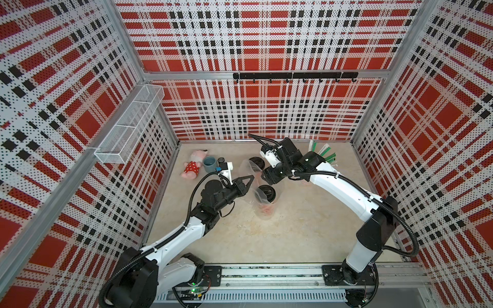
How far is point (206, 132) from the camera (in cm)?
123.8
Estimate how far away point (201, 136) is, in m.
1.259
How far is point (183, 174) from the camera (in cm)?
101.8
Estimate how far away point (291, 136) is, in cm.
127.8
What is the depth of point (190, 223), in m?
0.566
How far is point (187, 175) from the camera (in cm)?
99.9
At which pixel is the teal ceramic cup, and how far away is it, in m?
(209, 161), 1.057 m
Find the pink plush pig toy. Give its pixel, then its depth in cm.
(191, 170), 100.9 cm
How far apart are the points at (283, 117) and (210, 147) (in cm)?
50.0
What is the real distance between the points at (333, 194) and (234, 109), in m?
0.780
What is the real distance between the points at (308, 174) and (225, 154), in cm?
72.2
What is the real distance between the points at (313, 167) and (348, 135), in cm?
84.7
